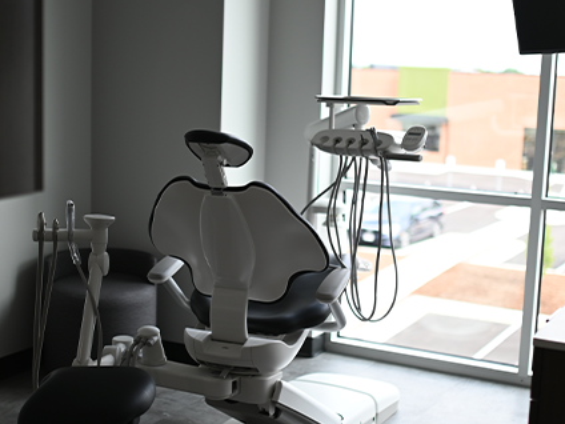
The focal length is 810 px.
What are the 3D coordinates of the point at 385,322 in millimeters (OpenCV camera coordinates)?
(540, 575, 4241)

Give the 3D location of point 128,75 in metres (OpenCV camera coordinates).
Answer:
(-0.75, -0.66, 3.95)

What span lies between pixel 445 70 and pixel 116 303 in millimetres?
1902

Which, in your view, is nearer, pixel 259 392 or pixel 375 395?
pixel 259 392

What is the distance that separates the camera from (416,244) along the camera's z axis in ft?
13.5

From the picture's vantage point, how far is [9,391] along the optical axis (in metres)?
2.07

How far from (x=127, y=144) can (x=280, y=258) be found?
5.69 feet

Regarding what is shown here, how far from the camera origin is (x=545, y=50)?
1.42 metres

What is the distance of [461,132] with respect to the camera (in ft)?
12.9

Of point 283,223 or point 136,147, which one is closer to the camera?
point 283,223

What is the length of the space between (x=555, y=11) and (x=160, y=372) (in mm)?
1665

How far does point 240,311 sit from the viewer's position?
2549 mm

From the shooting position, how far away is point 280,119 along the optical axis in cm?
415

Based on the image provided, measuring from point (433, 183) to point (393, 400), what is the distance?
3.83 ft

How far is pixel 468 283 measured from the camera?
13.2 feet

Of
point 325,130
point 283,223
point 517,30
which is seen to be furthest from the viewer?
point 325,130

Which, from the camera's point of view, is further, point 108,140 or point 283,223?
point 108,140

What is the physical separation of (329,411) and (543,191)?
1.58 meters

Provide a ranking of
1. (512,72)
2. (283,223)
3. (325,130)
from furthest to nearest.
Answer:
1. (512,72)
2. (325,130)
3. (283,223)

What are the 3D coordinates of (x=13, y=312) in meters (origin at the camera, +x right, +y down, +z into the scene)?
(-0.72, 0.27, 2.18)

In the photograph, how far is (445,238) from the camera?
4.03 m

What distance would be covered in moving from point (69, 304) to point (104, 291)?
0.86 ft

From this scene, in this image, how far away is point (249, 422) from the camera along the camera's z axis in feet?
9.30
